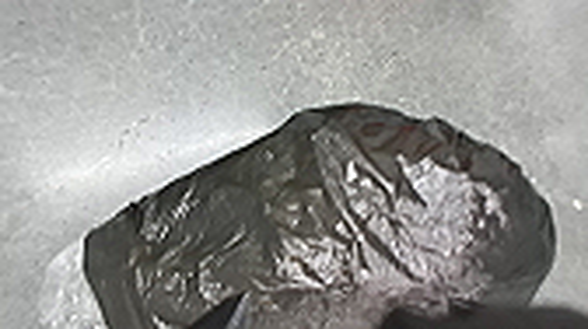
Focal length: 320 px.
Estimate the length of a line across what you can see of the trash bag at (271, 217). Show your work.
Real size ≈ 30.5 cm
Edges: (113, 217), (551, 217)
Apparent size = 551 − 113 = 438 px
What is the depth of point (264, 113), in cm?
42.0
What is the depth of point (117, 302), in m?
0.179
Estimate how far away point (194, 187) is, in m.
0.214
